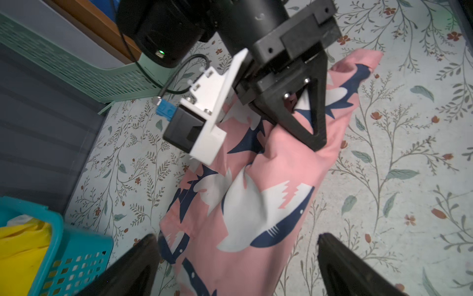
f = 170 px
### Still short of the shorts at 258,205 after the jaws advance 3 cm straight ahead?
yes

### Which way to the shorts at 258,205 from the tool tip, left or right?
right

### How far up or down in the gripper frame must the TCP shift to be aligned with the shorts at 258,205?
down by 2.9 cm

